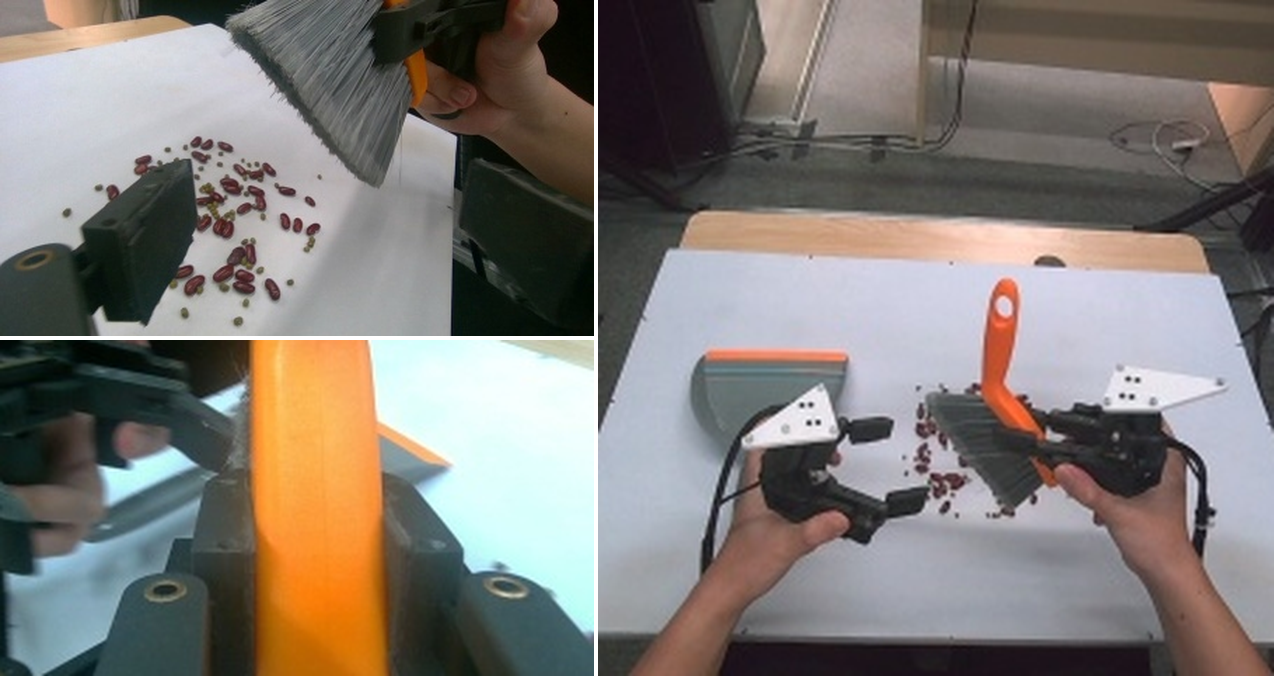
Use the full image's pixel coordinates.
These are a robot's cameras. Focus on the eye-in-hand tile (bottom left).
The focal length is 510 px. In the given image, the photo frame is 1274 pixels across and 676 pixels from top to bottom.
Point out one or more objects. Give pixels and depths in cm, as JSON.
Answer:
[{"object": "handle", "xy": [315, 469], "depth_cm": 7.4}]

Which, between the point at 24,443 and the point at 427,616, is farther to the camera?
the point at 24,443

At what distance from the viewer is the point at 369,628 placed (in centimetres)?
8.0

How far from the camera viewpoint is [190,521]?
15.24 inches

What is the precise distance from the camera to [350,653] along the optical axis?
7.8 centimetres

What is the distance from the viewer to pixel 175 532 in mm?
380

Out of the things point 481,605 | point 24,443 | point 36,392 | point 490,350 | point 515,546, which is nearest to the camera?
point 481,605

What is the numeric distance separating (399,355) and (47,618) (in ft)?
1.346

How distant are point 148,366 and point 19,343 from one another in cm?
5.5

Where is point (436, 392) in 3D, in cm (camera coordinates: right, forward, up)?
(12.3, 46.0, 10.2)

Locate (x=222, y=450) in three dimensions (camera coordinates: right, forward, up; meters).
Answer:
(-0.031, 0.210, 0.024)

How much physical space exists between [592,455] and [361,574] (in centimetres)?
33.7

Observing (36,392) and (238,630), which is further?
(36,392)

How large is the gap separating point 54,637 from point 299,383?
1.020 ft

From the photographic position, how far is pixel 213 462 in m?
0.219

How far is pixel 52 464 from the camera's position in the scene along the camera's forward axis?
0.796ft

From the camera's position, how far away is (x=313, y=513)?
0.074 meters

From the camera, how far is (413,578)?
77mm
